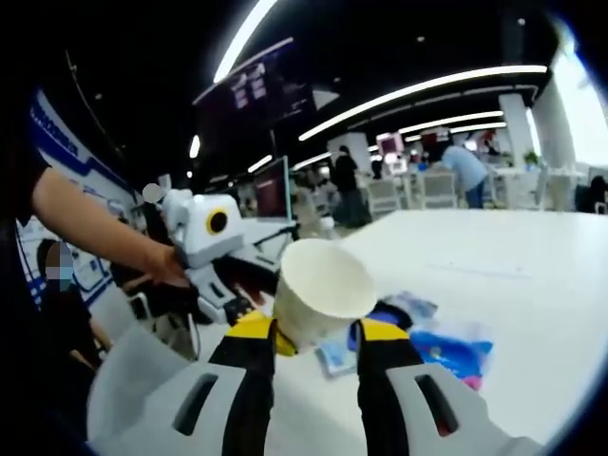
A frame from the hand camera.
Which has the larger distance to the camera, the point at 323,117 or the point at 209,116?
point at 323,117
In terms of depth, which comes first from the camera: the point at 297,300 or the point at 465,151?
point at 297,300
In this picture, how far from the camera is the point at 239,81, in centimeters? Round it. Number only.
61
Which sits closer to the camera, the point at 249,311 or the point at 366,158, in this frame?
point at 249,311
